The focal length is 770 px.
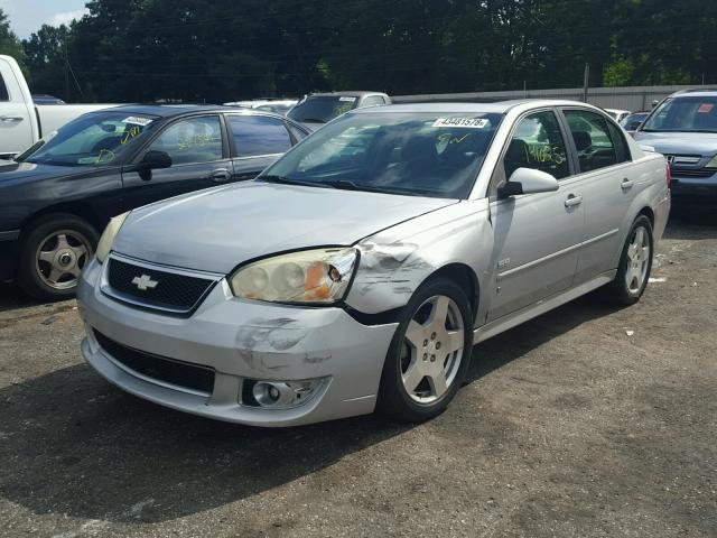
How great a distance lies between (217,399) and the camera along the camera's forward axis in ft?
10.8

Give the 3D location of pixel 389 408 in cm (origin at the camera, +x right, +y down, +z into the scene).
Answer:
(15, 66, 363)

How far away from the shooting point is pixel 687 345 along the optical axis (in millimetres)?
5121

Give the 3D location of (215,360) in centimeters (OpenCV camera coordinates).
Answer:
(-60, 38, 322)

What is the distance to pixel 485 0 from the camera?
203ft

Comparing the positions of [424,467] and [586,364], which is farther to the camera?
[586,364]

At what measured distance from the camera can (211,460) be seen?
342 cm

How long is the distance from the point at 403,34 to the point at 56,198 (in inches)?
2505

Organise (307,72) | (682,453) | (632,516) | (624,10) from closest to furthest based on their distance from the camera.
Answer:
(632,516) < (682,453) < (624,10) < (307,72)

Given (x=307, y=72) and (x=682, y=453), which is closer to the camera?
(x=682, y=453)

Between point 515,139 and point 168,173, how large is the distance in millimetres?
3281

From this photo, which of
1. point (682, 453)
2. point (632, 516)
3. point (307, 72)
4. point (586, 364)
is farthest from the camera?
point (307, 72)

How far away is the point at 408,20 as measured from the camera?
2586 inches

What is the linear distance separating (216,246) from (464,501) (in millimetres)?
1544

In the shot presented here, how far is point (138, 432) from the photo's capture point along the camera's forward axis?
3.68 metres

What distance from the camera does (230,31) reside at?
72.8 meters

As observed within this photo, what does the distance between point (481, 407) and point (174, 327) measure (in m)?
1.69

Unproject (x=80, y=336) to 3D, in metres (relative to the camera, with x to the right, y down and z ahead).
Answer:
(-1.88, 0.46, 5.18)

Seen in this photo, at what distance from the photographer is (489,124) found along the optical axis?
4547 mm

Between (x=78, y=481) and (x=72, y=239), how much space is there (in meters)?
3.33

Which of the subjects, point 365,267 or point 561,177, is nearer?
point 365,267

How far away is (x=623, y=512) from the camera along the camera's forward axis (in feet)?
9.99

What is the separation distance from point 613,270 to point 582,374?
1.37 metres
